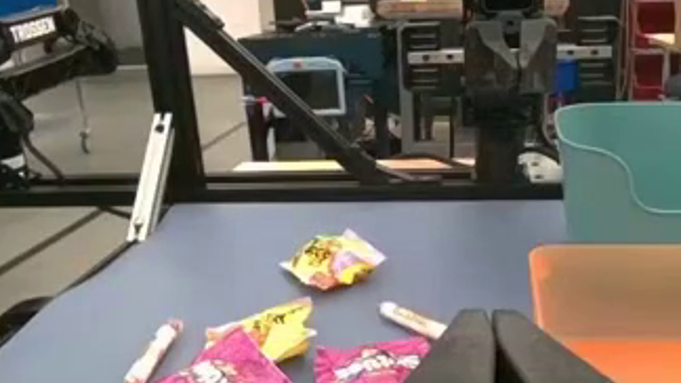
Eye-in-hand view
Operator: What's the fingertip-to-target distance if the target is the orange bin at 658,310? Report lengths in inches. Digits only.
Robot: 14.7
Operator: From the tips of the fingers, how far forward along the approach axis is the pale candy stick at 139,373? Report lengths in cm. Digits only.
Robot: 27.0
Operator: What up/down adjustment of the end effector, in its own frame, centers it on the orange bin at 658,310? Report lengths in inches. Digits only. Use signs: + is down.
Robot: 6.3
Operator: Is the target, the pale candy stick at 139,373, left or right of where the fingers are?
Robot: left
